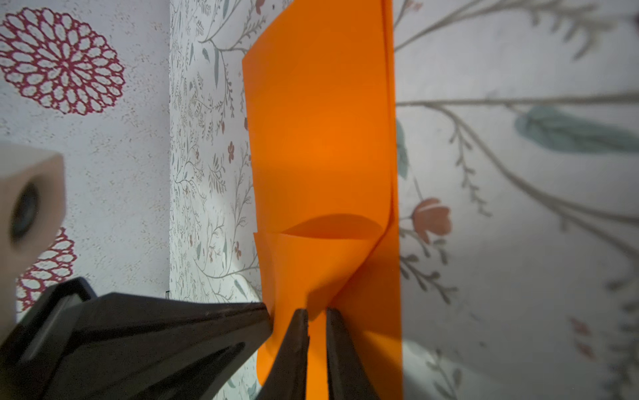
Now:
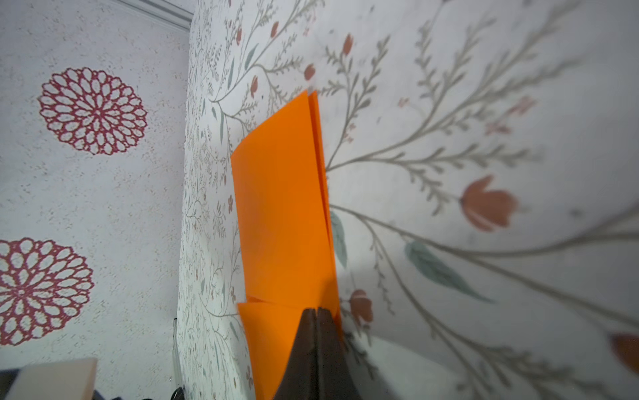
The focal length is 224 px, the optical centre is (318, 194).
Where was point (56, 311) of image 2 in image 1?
[36, 285]
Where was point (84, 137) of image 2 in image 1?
[51, 93]
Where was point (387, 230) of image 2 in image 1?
[482, 108]
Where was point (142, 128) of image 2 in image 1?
[119, 86]
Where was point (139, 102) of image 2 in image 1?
[114, 55]
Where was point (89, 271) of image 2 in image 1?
[70, 243]
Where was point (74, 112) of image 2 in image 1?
[36, 62]
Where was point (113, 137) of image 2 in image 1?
[87, 94]
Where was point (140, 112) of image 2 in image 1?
[116, 67]
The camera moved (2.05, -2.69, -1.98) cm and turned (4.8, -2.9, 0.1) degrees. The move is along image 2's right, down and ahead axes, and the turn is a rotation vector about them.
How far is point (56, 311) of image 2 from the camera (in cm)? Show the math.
Match in image 1: (36, 285)
Lens distortion: small, but non-square pixels can throw off triangulation
Depth ≈ 48.4 cm
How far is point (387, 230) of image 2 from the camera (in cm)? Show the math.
Match in image 1: (482, 108)
Lens distortion: small
With the camera's turn undone = (482, 108) rotated by (-4.8, 2.9, -0.1) degrees = (495, 126)
Shift in x = 495 - 387 = 108 px
Pixels from centre = 495 - 318 = 177 px
Depth = (focal length * move right - pixels from centre * move ahead) / shift = (224 * 2.05 - 177 * (-1.98)) / 108 = (459.2 - (-350.46)) / 108 = 809.66 / 108 = 7.5 cm
